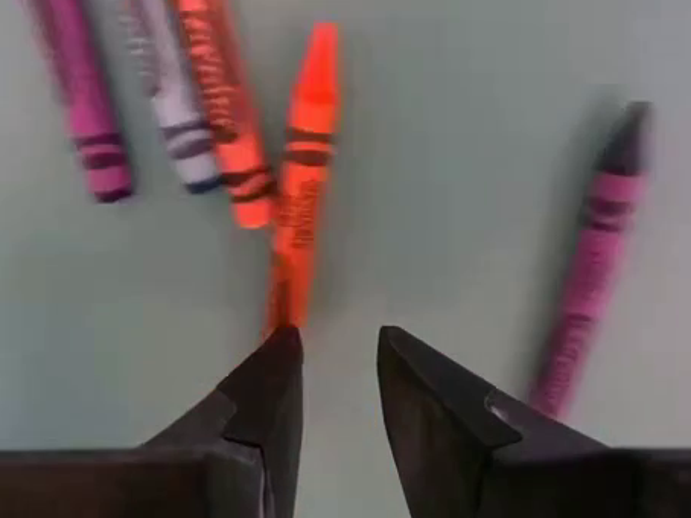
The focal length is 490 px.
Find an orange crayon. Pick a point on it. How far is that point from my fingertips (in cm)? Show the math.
Where the fingertips would meet: at (339, 351), depth ≈ 11.0 cm
Orange crayon: at (213, 72), depth ≈ 10.6 cm
Ahead = object depth - fingertip depth = 10.6 - 11.0 = -0.4 cm
Right of the fingertips ≈ -2.7 cm
Down from the fingertips ≈ -6.1 cm
Straight-line distance = sqrt(ahead^2 + right^2 + down^2) = sqrt((-0.4)^2 + (-2.7)^2 + (-6.1)^2) = 6.7 cm
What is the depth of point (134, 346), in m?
0.144
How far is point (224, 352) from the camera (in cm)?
14.7
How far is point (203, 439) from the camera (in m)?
0.061
